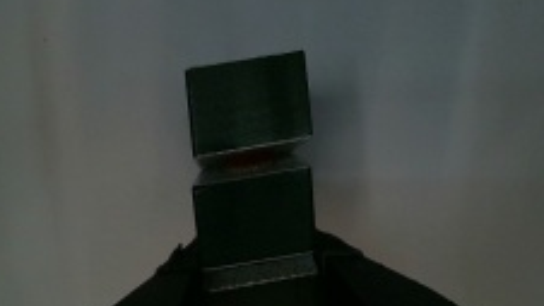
* **viewer distance to the white cutting board:** 6.9 in
* **the toy sushi roll major axis length:** 1.3 in
* **distance the toy sushi roll seen at [253, 114] to the white cutting board seen at [73, 71]:** 4.3 in
